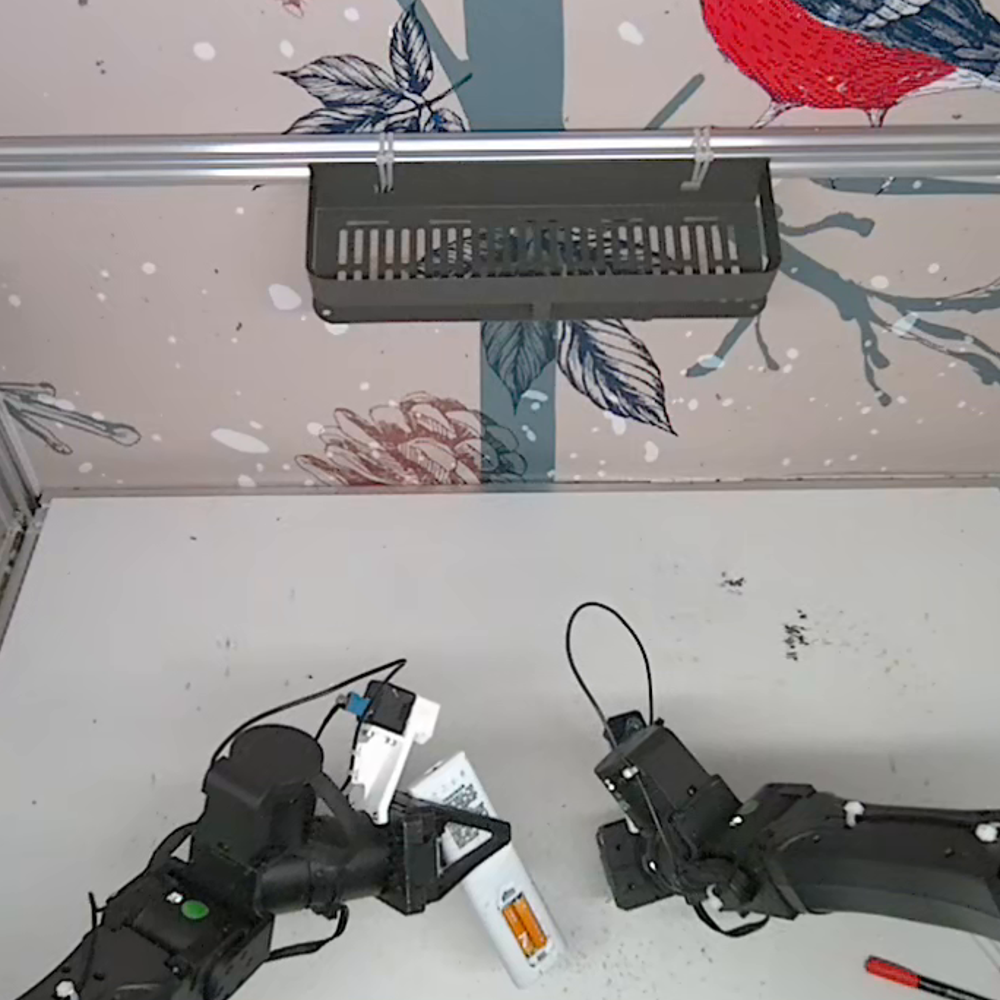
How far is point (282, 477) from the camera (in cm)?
129.3
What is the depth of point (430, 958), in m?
0.90
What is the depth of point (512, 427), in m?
1.24
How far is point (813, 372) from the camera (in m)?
1.18
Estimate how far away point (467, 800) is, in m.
0.75
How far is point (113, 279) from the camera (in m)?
1.09
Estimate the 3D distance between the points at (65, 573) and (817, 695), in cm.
82.3
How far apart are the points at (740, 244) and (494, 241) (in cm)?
26.0
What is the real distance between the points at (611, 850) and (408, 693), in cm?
23.6
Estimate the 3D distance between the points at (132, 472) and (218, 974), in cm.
82.3
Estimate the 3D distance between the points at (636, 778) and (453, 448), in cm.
60.8
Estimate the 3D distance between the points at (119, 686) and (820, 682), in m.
0.71
